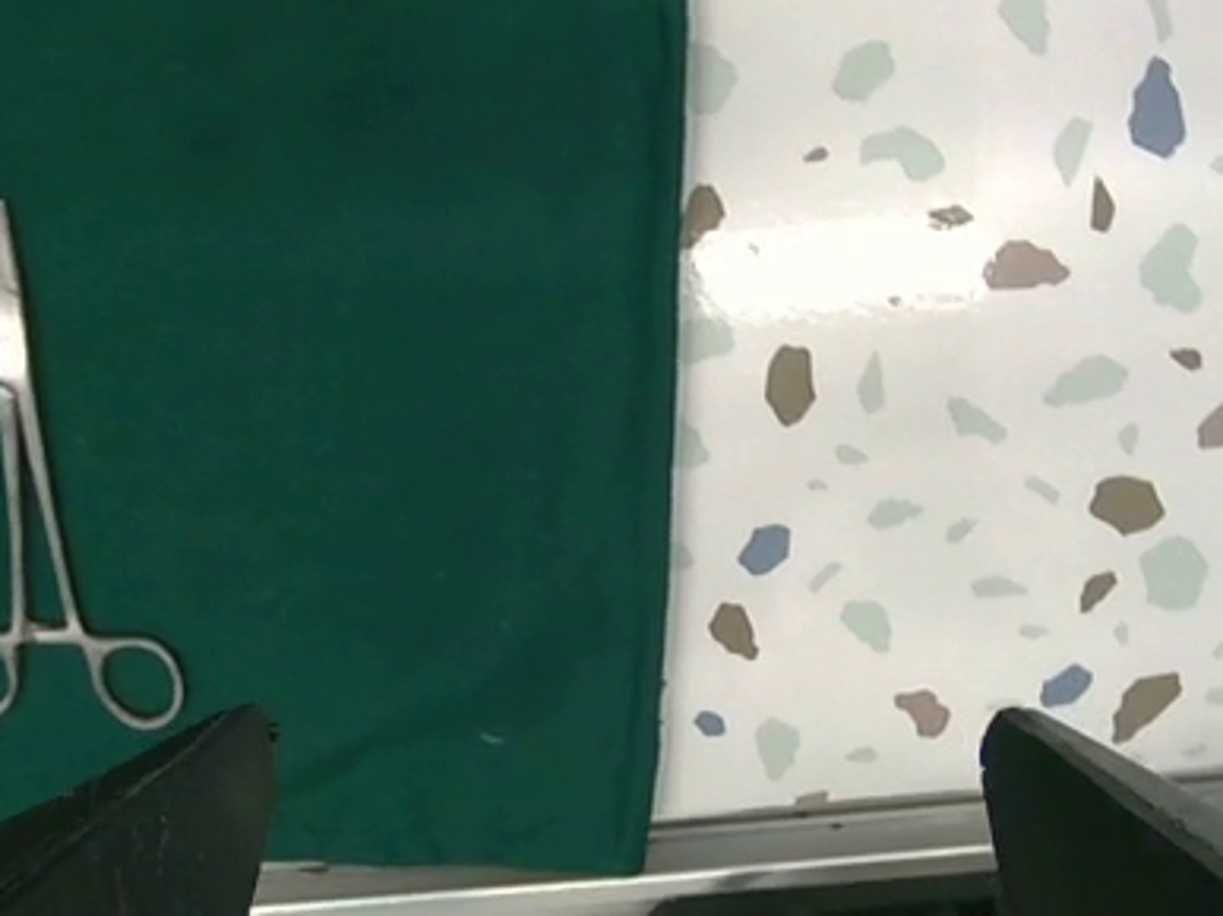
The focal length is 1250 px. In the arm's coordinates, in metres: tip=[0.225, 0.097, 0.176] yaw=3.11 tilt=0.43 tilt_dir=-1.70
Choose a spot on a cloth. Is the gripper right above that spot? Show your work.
Cloth: at (314, 96)
Where the gripper would land: (604, 366)
Error right in the picture ≈ -0.062 m
Error up in the picture ≈ 0.062 m
Picture right, in the arm's axes = (cos(yaw), sin(yaw)) = (cos(3.11), sin(3.11)) = (-1.000, 0.032)
Picture up, in the arm's axes = (-sin(yaw), cos(yaw)) = (-0.032, -1.000)
Move = error right × picture right + error up × picture up = -0.062 × (-1.000, 0.032) + 0.062 × (-0.032, -1.000) = (0.060, -0.064) m
Target = tip + move = (0.225, 0.097) + (0.060, -0.064) = (0.285, 0.033) m
Distance to move = √(0.060² + (-0.064)²) = 0.088 m
Lined up (within 0.02 m)? 0.088 ≥ 0.02, so no
